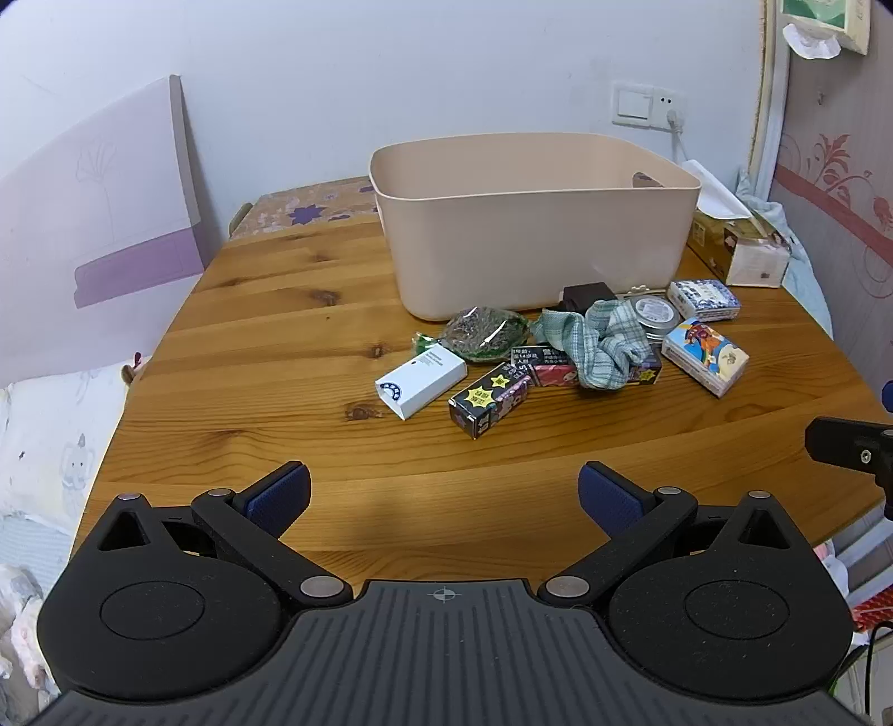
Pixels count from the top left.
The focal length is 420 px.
Is a right pan the correct fix for the crumpled green checked cloth at (x=606, y=344) being off-centre?
Answer: Yes.
If this photo were printed and then turned round through a half circle, which side would the crumpled green checked cloth at (x=606, y=344) be on, right or left?
Answer: Left.
